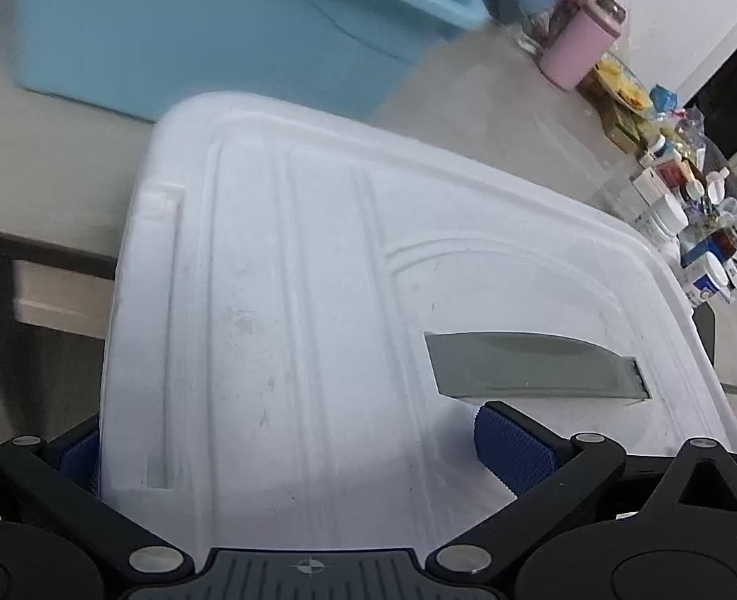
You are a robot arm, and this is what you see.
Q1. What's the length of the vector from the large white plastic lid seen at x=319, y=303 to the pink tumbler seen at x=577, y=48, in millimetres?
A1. Straight line: 850 millimetres.

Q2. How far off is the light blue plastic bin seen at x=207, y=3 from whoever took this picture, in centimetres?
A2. It's roughly 26.4 centimetres from the lens.

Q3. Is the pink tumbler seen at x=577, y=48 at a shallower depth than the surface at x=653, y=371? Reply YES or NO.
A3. NO.

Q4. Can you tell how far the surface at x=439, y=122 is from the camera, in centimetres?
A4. Depth: 51.7 centimetres.

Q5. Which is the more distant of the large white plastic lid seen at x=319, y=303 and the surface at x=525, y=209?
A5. It's the surface at x=525, y=209.

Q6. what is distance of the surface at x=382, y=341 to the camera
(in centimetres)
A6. 16.0 centimetres, roughly.

